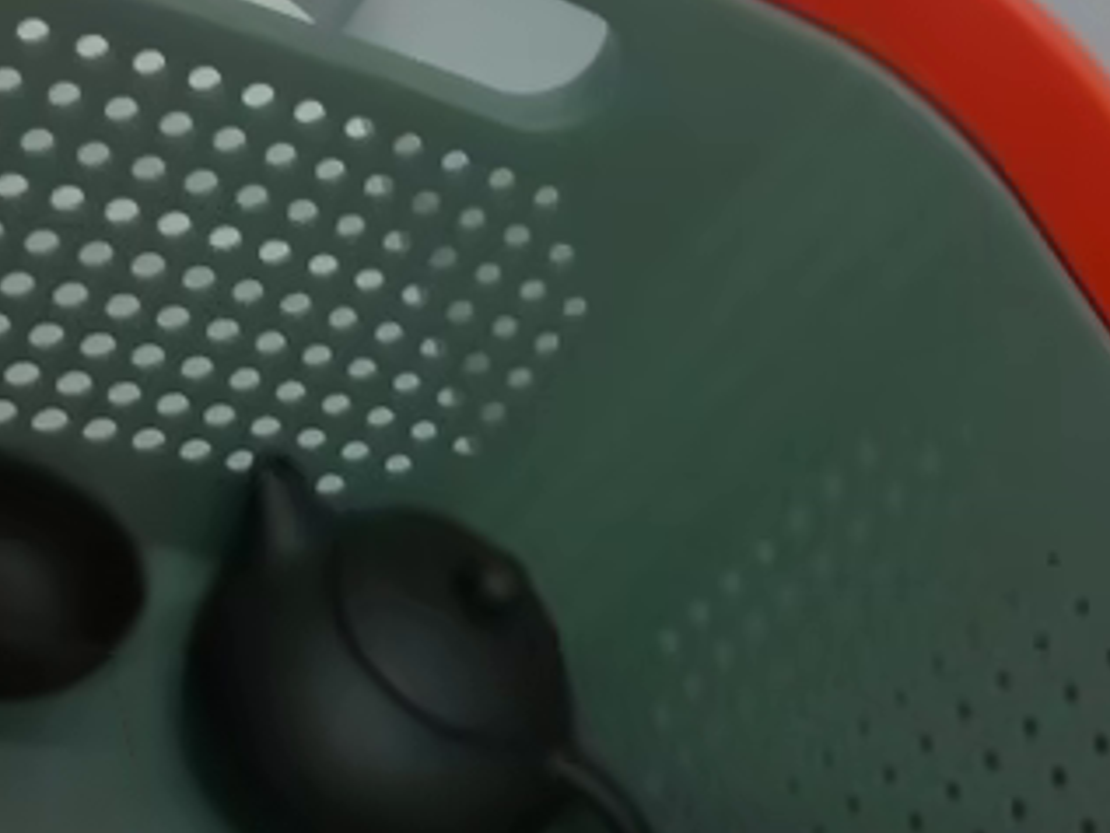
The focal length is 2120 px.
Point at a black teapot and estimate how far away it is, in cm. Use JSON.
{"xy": [390, 729], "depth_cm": 36.6}
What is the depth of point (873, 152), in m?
0.381
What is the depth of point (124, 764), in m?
0.379
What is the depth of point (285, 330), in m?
0.374
